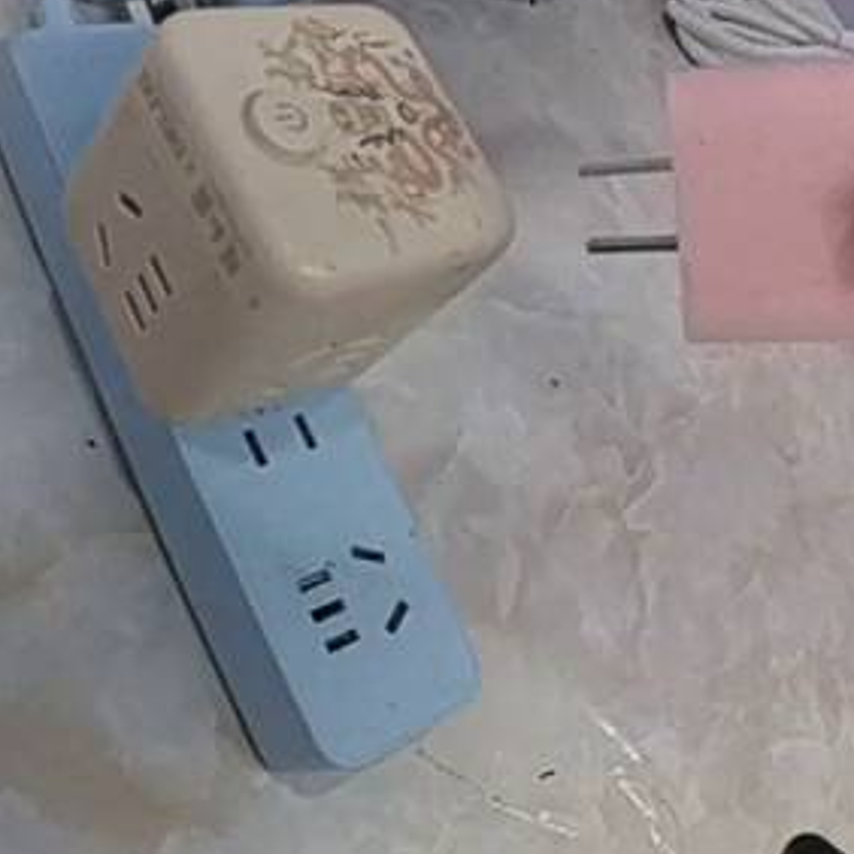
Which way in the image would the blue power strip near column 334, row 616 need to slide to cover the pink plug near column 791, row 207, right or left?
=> right
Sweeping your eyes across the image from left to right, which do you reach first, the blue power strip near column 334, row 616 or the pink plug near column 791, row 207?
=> the blue power strip
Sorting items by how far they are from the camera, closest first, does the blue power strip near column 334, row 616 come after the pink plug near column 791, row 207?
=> yes
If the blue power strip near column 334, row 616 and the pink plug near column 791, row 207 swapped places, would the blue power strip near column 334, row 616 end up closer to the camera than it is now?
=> yes
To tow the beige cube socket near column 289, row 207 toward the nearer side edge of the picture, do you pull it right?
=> no
